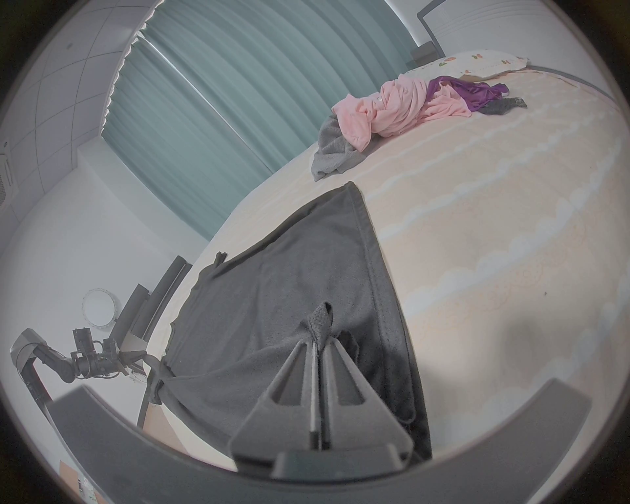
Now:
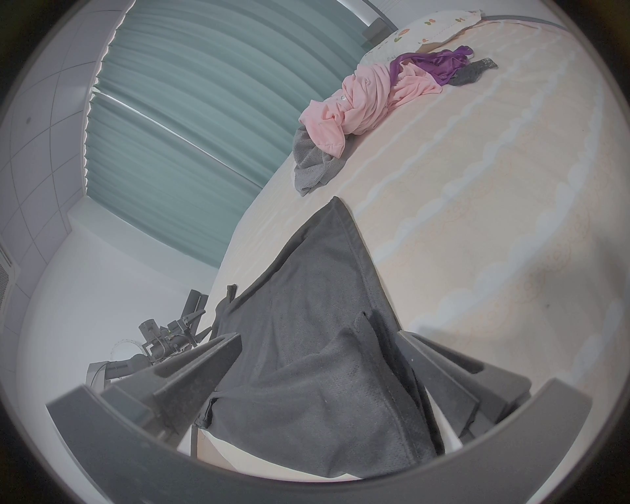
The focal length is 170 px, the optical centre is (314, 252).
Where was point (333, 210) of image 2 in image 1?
[346, 191]
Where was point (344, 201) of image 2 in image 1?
[358, 186]
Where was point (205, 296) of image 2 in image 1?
[189, 265]
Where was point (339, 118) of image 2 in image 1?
[371, 114]
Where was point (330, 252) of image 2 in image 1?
[335, 227]
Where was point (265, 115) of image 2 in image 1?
[296, 103]
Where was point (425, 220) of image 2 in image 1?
[434, 209]
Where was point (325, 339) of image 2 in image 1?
[313, 304]
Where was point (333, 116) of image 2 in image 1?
[366, 111]
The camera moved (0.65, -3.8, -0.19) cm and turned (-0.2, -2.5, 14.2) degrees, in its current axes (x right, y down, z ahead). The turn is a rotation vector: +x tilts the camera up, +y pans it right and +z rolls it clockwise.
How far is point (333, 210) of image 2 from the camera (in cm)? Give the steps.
Same point in image 1: (346, 191)
Lens distortion: small
With the camera's turn undone = (346, 191) rotated by (0.2, 2.5, -14.2) degrees = (337, 183)
Disparity in y = 183 − 210 = -27 px
Pixels from centre = 183 − 252 = -69 px
Depth = (focal length × move down − pixels from centre × move ahead) / disparity = (170 × (-3.8) − (-69) × (-0.19)) / (-27) = (-646 − 13.11) / (-27) = -659.11 / (-27) = 24.4 cm
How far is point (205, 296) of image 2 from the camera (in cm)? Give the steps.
Same point in image 1: (189, 265)
Lens distortion: too large to triangulate
Depth ≈ 215.4 cm
